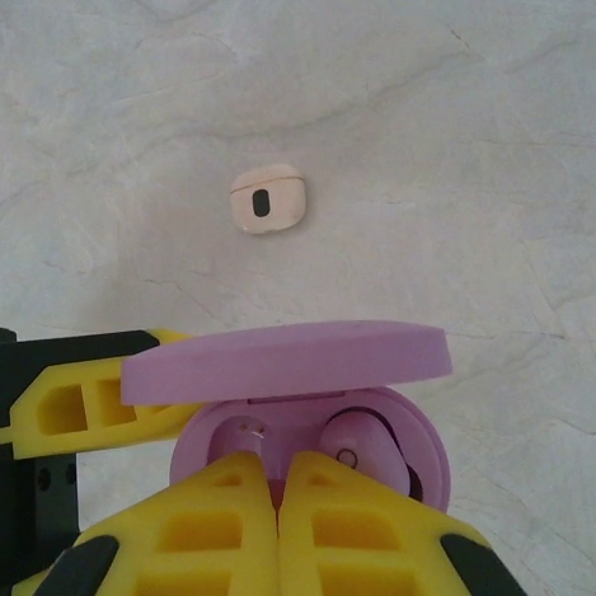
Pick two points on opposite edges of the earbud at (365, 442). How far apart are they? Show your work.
Actual size: about 1.7 cm
Endpoints: (328, 423), (406, 464)
Apparent size = sqrt((406 - 328)^2 + (464 - 423)^2) = 88 px
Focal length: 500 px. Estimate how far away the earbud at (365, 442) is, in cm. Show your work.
Distance = focal length * actual size / apparent size = 500 * 1.7 / 88 = 9.7 cm
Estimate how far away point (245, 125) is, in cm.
37.5
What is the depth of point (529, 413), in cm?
28.1
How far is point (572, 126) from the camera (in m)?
0.288
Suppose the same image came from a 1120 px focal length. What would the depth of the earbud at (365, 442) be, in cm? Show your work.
Distance = focal length * actual size / apparent size = 1120 * 1.7 / 88 = 21.6 cm
